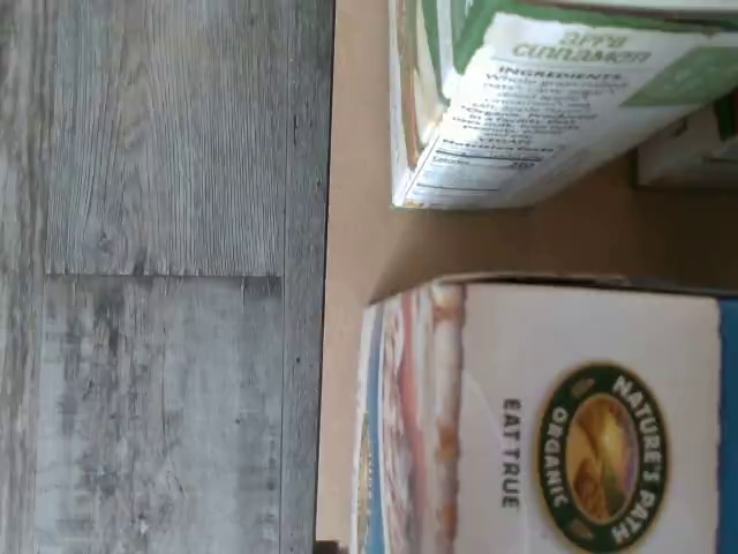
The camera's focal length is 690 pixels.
[INFO] green carton (x, y): 541,105
